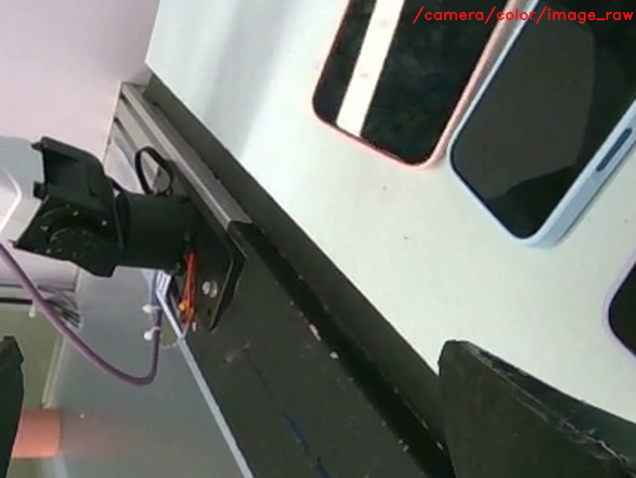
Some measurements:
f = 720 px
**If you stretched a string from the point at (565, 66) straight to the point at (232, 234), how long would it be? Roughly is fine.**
0.30 m

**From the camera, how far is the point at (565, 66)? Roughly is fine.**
0.30 m

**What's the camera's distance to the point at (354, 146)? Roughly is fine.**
0.43 m

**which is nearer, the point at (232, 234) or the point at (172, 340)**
The point at (232, 234)

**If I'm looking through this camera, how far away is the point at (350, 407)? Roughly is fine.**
0.40 m

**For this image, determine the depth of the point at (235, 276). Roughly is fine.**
0.53 m

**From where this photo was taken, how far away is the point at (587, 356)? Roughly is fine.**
0.29 m

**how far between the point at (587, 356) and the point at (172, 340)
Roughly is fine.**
0.42 m

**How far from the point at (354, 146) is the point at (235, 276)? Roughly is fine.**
0.15 m

